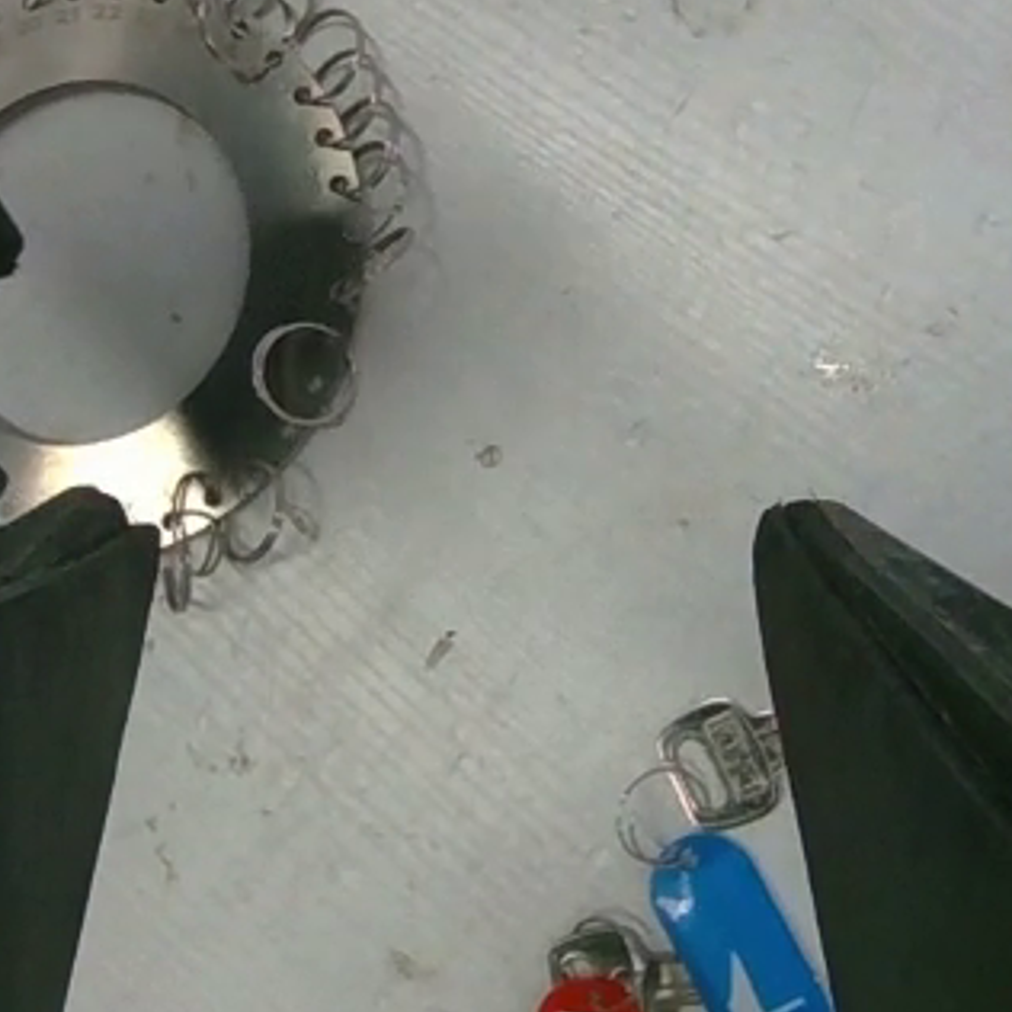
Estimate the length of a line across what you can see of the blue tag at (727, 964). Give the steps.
Real size ~ 2.2 cm
Edges: (694, 983), (789, 930)
Size in pixels = sqrt((789 - 694)**2 + (983 - 930)**2) = 109 px
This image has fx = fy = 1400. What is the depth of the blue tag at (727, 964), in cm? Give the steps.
Depth = focal length * real size / size in pixels = 1400 * 2.2 / 109 = 28.3 cm
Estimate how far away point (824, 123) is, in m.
0.294
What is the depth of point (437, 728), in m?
0.297
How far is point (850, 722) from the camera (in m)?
0.114
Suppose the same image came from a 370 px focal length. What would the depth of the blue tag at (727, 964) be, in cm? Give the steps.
Depth = focal length * real size / size in pixels = 370 * 2.2 / 109 = 7.5 cm
